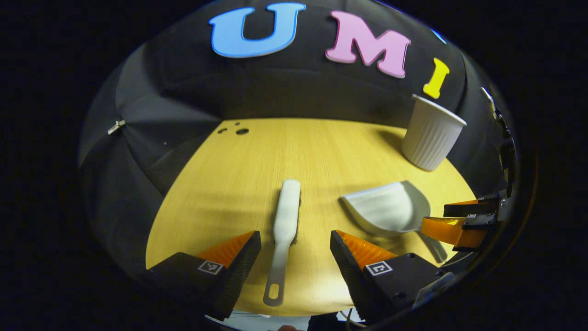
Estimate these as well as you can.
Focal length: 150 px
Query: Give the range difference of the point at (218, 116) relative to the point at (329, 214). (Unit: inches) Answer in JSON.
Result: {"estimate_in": 13.1}
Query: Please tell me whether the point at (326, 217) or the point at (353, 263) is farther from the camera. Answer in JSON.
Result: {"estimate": "point at (326, 217)"}
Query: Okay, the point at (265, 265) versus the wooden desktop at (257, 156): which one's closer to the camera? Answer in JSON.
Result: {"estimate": "point at (265, 265)"}
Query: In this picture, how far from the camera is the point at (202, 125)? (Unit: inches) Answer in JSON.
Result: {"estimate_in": 24.4}
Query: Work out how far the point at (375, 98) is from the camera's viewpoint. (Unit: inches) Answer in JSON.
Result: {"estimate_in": 19.7}
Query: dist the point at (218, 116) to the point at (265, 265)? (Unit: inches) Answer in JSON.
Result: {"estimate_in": 27.9}
